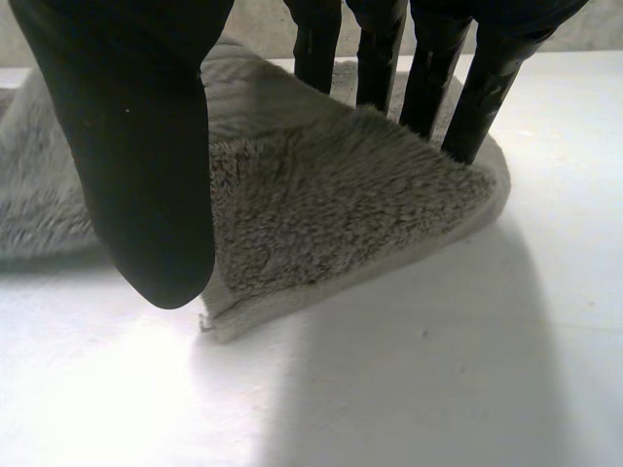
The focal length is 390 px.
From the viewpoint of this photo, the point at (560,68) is 48.4 cm away.
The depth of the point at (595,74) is 46.0 cm.
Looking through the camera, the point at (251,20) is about 59.7 cm away.
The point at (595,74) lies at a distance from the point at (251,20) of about 47.8 cm.
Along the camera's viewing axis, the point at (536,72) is 47.8 cm out.
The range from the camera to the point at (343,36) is 57.9 cm.
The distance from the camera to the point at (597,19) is 51.1 cm.
